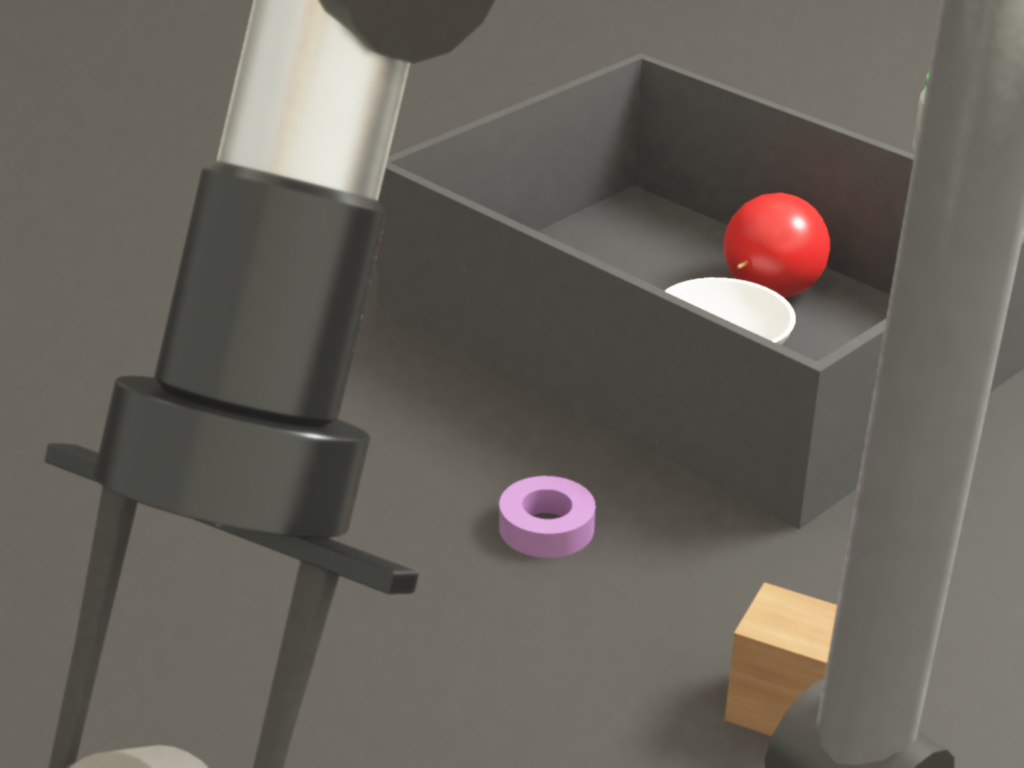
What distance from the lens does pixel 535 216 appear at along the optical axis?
4.798ft

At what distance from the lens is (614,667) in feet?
3.38

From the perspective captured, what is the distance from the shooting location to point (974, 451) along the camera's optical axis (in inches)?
27.37

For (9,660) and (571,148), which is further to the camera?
(571,148)

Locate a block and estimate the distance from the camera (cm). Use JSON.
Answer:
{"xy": [777, 656], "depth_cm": 95.6}

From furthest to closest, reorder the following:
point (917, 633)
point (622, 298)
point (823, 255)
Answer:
point (823, 255) > point (622, 298) > point (917, 633)

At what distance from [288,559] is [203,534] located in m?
0.06

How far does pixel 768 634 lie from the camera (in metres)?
0.96

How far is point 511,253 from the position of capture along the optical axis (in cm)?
123.9

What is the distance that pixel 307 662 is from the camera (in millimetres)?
465

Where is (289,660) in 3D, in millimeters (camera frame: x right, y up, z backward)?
(-58, -72, -465)

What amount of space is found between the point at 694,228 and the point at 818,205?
0.12m

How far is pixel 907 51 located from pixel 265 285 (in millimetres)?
1474

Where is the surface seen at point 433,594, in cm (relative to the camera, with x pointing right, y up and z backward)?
(-4.8, -12.8, -108.3)

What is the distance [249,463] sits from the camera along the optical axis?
45.1 cm

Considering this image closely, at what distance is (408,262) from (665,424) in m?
0.25

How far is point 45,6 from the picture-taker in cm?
188.3

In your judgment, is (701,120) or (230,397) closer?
(230,397)
